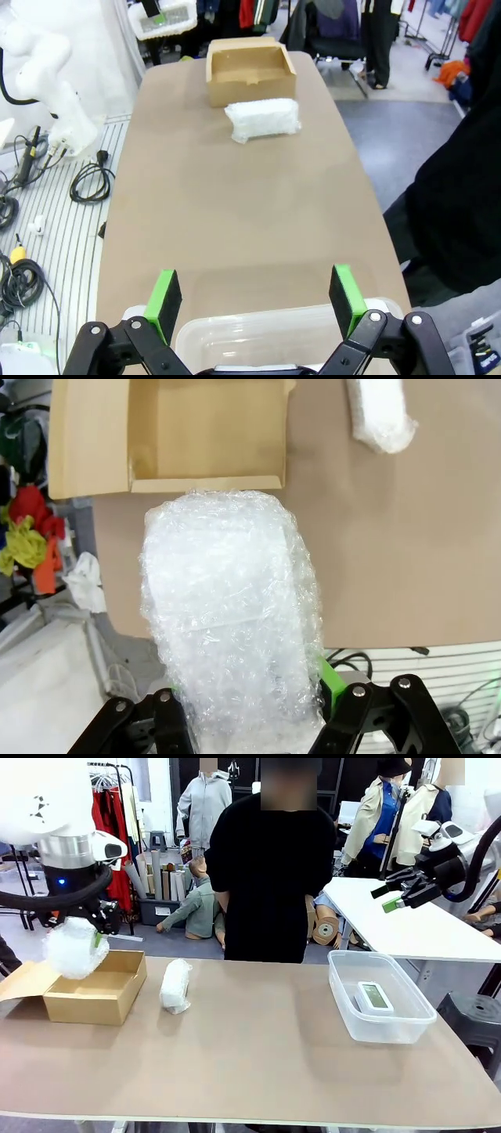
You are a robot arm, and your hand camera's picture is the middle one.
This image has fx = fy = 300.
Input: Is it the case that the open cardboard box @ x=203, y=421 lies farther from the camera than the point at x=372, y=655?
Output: nope
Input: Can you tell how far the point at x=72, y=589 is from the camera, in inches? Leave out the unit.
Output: 56.4
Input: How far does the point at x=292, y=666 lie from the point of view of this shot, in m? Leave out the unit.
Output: 0.101
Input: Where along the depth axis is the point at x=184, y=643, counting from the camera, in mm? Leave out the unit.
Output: 93
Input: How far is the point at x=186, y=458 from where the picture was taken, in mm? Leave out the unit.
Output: 399
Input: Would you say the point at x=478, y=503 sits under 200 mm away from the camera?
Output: nope
